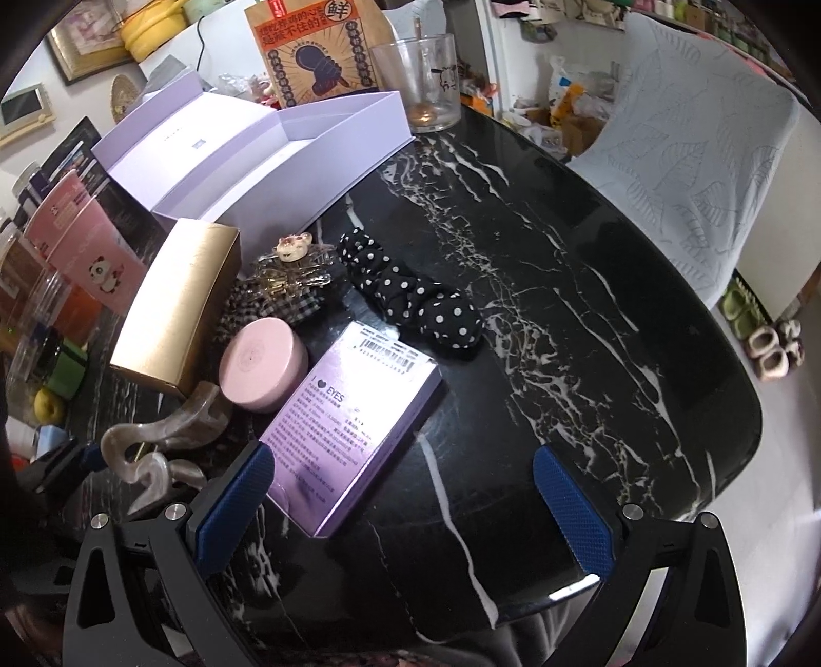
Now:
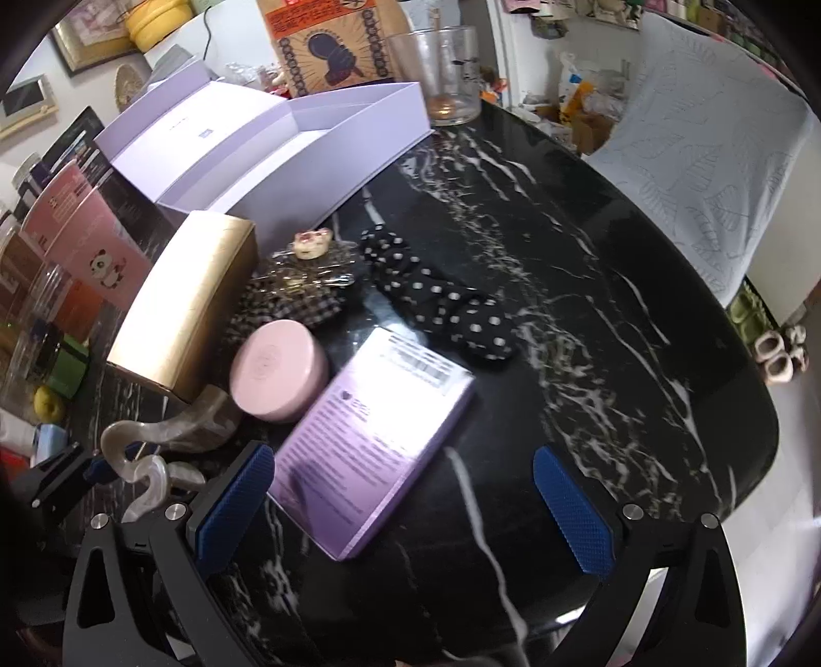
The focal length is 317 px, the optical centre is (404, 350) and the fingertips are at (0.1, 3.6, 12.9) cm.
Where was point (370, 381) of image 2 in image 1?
[343, 370]
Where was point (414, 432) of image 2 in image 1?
[382, 415]
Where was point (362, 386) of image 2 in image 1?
[336, 374]
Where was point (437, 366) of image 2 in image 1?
[405, 355]
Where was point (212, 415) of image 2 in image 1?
[206, 410]
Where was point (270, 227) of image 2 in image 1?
[257, 233]
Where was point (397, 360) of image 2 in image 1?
[368, 350]
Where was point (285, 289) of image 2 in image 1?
[268, 289]
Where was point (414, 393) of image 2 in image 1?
[382, 379]
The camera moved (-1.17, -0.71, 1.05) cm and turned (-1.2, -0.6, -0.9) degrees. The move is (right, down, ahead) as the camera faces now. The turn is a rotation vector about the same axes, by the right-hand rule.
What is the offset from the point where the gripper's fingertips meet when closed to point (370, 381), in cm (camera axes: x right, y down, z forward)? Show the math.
Same point in image 1: (343, 370)
Lens distortion: small
With the camera's turn undone = (343, 370) rotated by (1.2, 0.6, 0.9) degrees = (346, 362)
Shift in x = 346 - 370 = -24 px
Pixels from centre = 346 - 404 = -58 px
Depth = (focal length · move right - pixels from centre · move ahead) / shift = (317 · (-1.17) - (-58) · 1.05) / (-24) = (-370.89 - (-60.9)) / (-24) = -309.99 / (-24) = 12.9 cm
Right of the camera = (x - centre x) · depth / focal length = (370 - 404) · 12.9 / 317 = -1.4 cm
Down from the camera = (y - centre y) · depth / focal length = (381 - 350) · 12.9 / 317 = 1.3 cm
From the fingertips = (right, down, depth) - fingertips = (-1.4, 1.3, 12.9) - (0.1, 3.6, 12.9) = (-1.5, -2.3, 0.0) cm
Between the fingers? no
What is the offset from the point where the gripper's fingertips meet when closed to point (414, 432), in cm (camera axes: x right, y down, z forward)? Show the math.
Same point in image 1: (382, 415)
Lens distortion: small
With the camera's turn undone = (382, 415) rotated by (1.2, 0.6, 0.9) degrees = (384, 408)
Shift in x = 384 - 414 = -30 px
Pixels from centre = 384 - 404 = -20 px
Depth = (focal length · move right - pixels from centre · move ahead) / shift = (317 · (-1.17) - (-20) · 1.05) / (-30) = (-370.89 - (-21)) / (-30) = -349.89 / (-30) = 11.7 cm
Right of the camera = (x - centre x) · depth / focal length = (414 - 404) · 11.7 / 317 = 0.4 cm
Down from the camera = (y - centre y) · depth / focal length = (432 - 350) · 11.7 / 317 = 3.0 cm
From the fingertips = (right, down, depth) - fingertips = (0.4, 3.0, 11.7) - (0.1, 3.6, 12.9) = (0.3, -0.6, -1.2) cm
Between the fingers? yes
